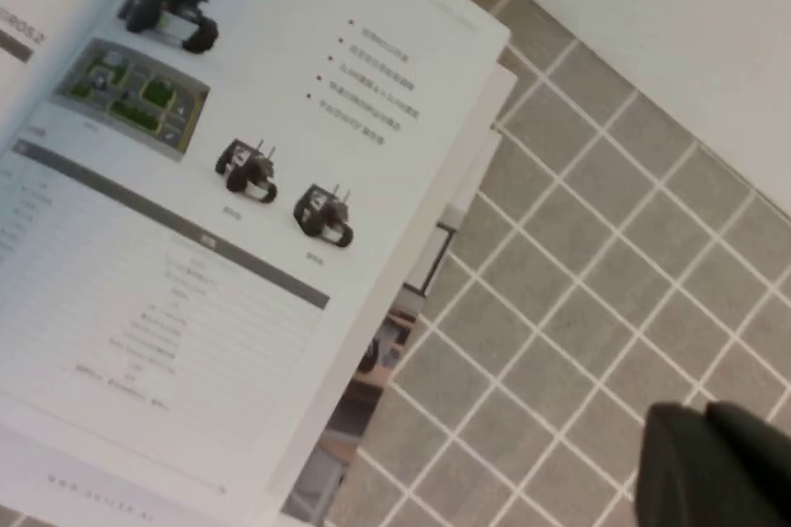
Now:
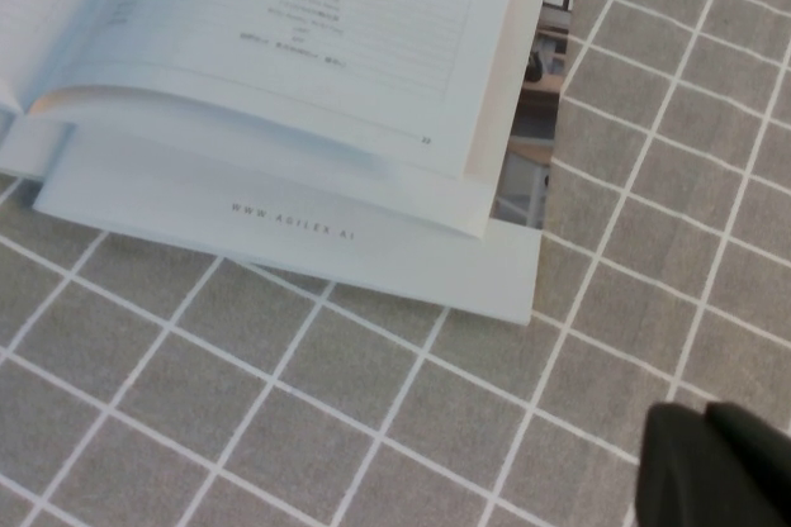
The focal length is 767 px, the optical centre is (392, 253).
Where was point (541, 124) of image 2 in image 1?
[356, 419]
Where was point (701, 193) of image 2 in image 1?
[472, 504]
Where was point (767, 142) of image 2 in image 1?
[549, 462]
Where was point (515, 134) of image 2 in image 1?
[330, 429]
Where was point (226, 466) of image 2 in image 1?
out of view
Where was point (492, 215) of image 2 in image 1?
[282, 510]
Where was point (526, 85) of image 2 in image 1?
[357, 378]
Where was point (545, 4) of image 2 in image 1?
[405, 286]
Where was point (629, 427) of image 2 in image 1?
out of view
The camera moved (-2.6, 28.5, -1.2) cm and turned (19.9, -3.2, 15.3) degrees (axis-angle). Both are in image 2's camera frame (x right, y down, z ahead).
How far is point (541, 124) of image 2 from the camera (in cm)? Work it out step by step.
In image 1: (356, 419)
Lens distortion: small
Without the rotation = (356, 419) rotated by (-19.9, 3.2, -15.3) degrees = (488, 729)
Shift in y = 729 - 124 = 605 px
Pixels from centre = 729 - 253 = 476 px
Depth = (focal length * move down - pixels from centre * move ahead) / shift = (767 * 28.5 - 476 * (-1.2)) / 605 = (21859.5 - (-571.2)) / 605 = 22430.7 / 605 = 37.1 cm
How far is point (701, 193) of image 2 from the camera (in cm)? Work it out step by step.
In image 1: (472, 504)
Lens distortion: small
Without the rotation = (472, 504) rotated by (-19.9, 3.2, -15.3) degrees = (654, 808)
Shift in y = 808 - 193 = 615 px
Pixels from centre = 808 - 253 = 555 px
Depth = (focal length * move down - pixels from centre * move ahead) / shift = (767 * 28.5 - 555 * (-1.2)) / 615 = (21859.5 - (-666)) / 615 = 22525.5 / 615 = 36.6 cm
